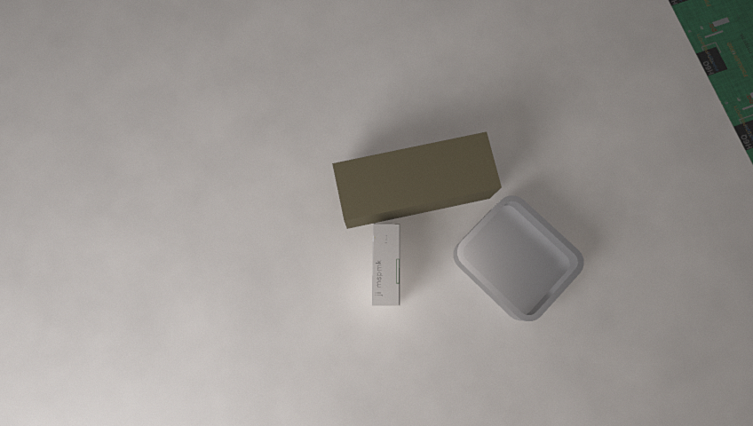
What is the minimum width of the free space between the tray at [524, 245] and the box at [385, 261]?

approximately 0.04m

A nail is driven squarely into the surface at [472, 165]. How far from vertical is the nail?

approximately 0°

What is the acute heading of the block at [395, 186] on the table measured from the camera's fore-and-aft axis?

approximately 78°

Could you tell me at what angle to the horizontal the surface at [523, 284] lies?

approximately 0°

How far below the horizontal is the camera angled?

approximately 79°

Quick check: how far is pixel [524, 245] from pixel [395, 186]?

approximately 0.12m

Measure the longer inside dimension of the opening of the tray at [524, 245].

approximately 0.07m

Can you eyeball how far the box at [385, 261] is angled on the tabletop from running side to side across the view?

approximately 89°

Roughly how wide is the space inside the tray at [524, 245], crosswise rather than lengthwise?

approximately 0.06m

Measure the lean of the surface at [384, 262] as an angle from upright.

approximately 90°

